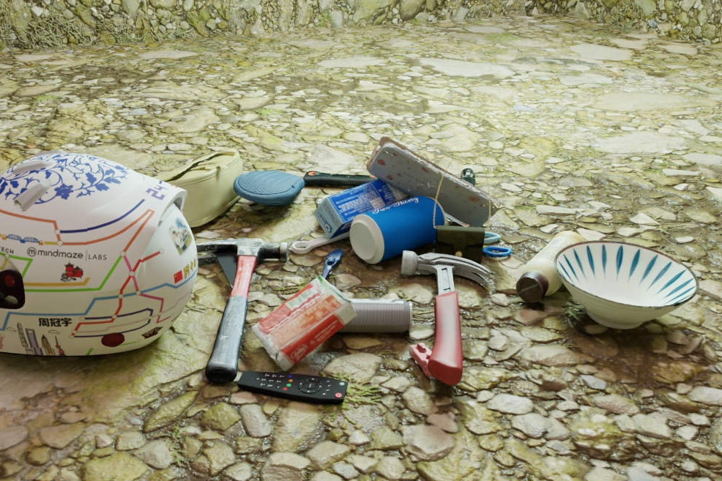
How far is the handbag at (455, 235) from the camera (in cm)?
100.2
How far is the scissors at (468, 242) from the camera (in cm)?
109.0
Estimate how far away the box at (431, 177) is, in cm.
111.6
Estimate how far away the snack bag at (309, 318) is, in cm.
82.5
